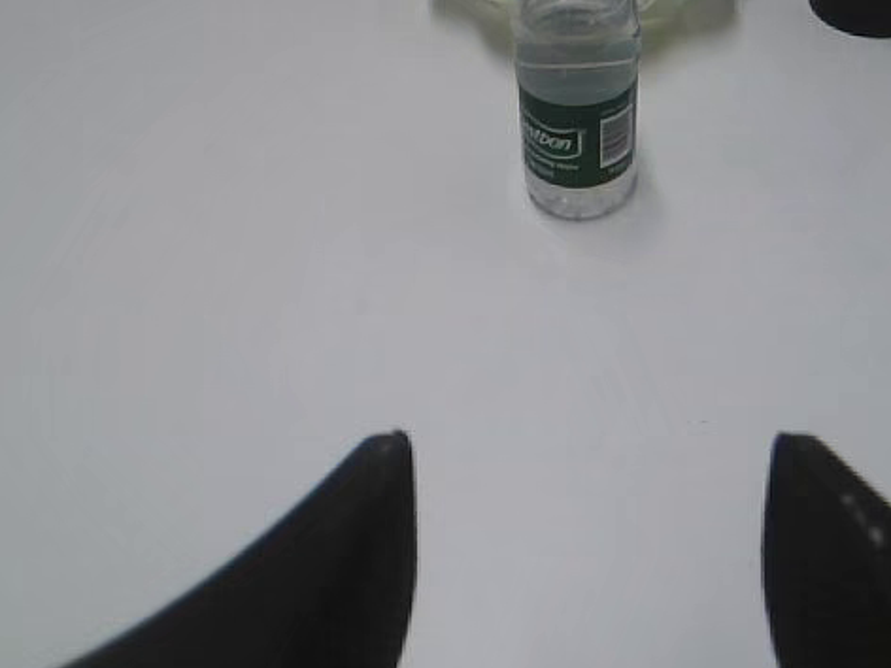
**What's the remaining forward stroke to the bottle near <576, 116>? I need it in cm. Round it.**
approximately 32cm

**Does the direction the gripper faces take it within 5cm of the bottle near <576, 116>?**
yes

